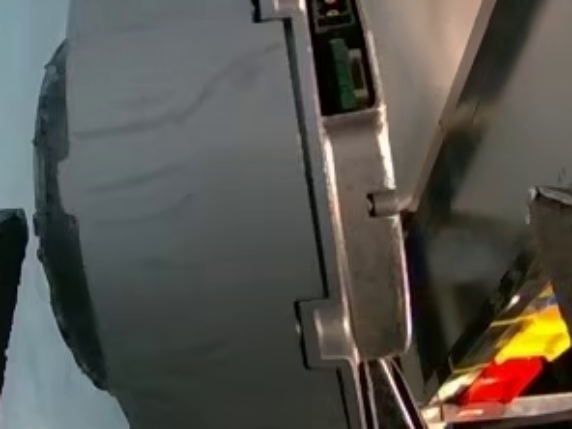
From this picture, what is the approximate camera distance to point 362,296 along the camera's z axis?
0.09 metres

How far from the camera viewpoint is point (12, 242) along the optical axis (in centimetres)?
10.2

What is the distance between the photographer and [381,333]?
0.09 metres

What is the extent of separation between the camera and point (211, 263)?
0.271 ft

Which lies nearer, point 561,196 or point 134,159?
point 134,159

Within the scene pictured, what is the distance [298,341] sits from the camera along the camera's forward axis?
86 mm

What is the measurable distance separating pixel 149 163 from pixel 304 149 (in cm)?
1.7

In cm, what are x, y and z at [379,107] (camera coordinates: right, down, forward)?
(1.1, -1.3, 9.2)

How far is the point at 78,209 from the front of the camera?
0.276 ft

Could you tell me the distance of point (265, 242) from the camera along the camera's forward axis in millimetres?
82

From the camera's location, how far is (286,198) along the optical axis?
82 millimetres

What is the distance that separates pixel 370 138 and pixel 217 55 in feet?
0.07

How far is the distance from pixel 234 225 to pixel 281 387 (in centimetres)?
2.1

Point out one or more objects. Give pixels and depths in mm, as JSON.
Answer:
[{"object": "lid", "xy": [358, 213], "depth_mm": 87}]

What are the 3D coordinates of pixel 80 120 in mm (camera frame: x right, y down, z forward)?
(-23, -11, 85)

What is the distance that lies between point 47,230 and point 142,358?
0.061 ft
